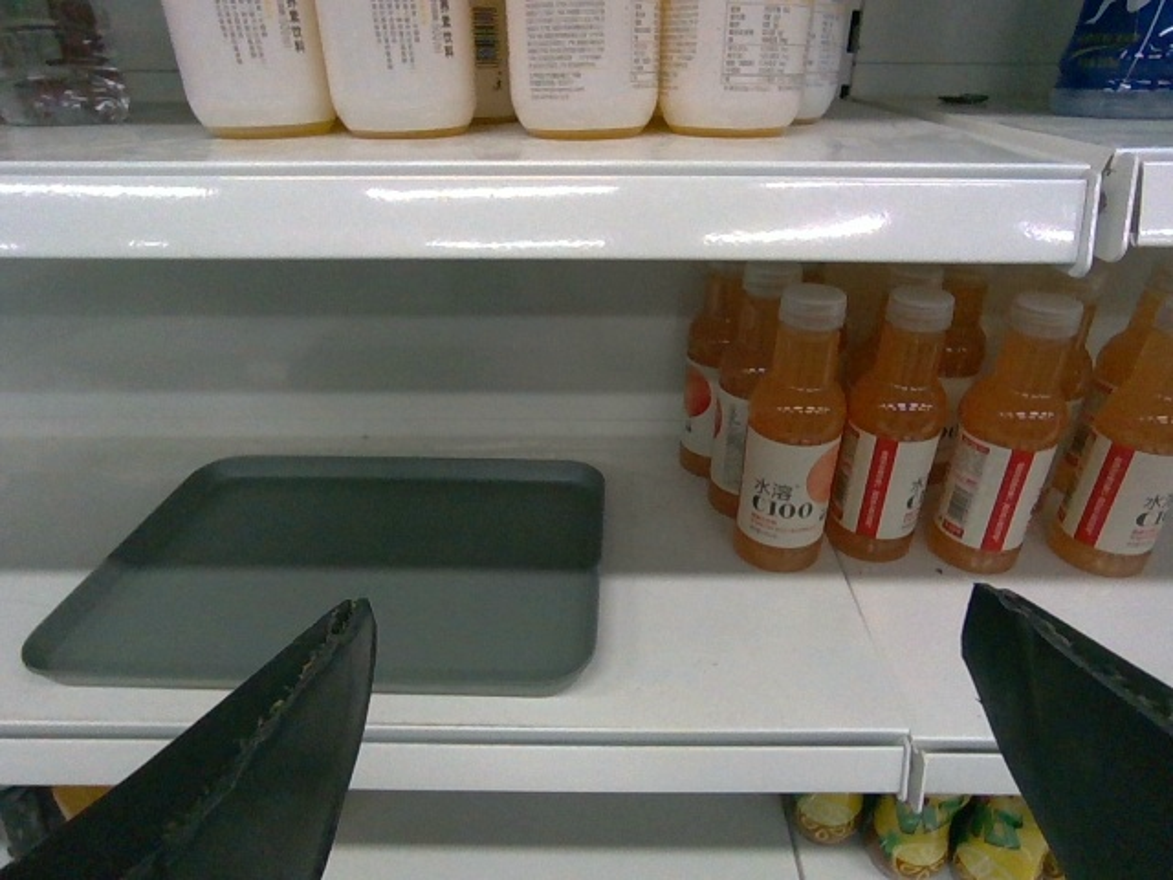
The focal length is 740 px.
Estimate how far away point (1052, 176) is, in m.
0.256
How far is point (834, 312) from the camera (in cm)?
45.0
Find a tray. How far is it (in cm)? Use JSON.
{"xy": [495, 615], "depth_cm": 47.8}
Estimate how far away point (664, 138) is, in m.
0.328
